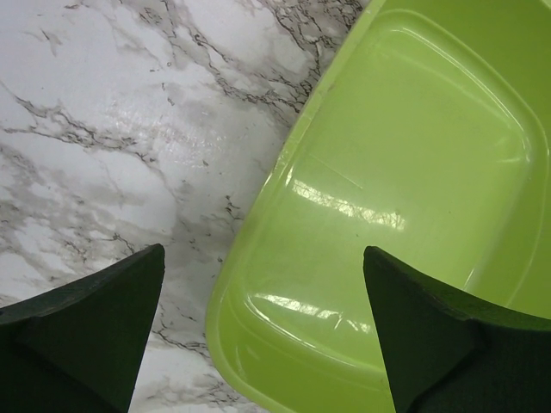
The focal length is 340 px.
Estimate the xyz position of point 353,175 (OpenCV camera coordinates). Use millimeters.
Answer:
(68, -32, 308)

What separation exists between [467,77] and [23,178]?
39.5 centimetres

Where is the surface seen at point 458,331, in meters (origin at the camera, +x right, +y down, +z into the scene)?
(0.039, 0.026, 0.072)

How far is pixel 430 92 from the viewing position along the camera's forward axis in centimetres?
32.0

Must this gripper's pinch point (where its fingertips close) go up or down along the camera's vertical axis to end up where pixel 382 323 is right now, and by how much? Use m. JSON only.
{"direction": "down", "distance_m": 0.022}

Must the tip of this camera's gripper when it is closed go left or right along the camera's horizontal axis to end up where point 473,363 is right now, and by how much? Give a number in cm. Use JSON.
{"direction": "right", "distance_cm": 4.6}

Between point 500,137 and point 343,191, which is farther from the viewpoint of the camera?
point 500,137

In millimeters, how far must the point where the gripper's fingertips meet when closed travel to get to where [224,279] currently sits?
77

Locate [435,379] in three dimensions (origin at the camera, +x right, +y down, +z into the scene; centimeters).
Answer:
(3.9, 4.2, 8.2)

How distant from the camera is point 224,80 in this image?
271mm

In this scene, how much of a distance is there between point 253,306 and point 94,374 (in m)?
0.210

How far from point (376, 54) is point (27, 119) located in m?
0.286

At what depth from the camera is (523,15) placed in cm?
26.7

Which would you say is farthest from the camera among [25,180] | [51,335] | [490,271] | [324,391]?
[490,271]

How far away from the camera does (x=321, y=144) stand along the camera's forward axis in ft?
0.975

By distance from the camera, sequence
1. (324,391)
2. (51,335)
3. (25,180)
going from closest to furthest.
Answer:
(51,335) < (25,180) < (324,391)

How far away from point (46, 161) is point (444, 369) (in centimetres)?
27.8

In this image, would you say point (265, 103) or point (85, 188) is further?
point (265, 103)

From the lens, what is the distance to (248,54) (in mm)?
274

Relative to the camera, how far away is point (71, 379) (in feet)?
0.268

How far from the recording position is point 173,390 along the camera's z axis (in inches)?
11.25

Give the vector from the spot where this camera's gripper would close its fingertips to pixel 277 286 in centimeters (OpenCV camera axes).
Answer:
(0.6, 4.8, 15.1)

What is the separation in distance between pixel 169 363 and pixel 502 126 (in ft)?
1.292

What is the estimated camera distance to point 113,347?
102 millimetres

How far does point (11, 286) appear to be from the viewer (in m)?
0.248

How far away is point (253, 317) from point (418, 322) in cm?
22.0

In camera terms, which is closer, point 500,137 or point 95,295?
point 95,295
